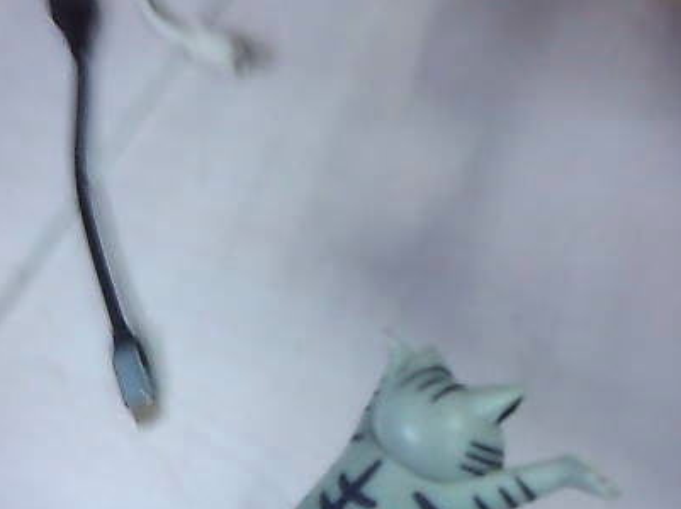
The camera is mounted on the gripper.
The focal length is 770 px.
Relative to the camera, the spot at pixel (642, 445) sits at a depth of 20.9 centimetres.
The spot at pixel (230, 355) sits 26.6 centimetres from the camera.
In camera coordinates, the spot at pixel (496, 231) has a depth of 25.1 centimetres.
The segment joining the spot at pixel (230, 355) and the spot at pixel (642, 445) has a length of 13.6 centimetres.
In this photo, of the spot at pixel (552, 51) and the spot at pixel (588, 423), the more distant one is the spot at pixel (552, 51).
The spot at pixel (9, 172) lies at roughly 34.0 centimetres from the camera.
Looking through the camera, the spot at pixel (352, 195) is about 27.6 centimetres away.
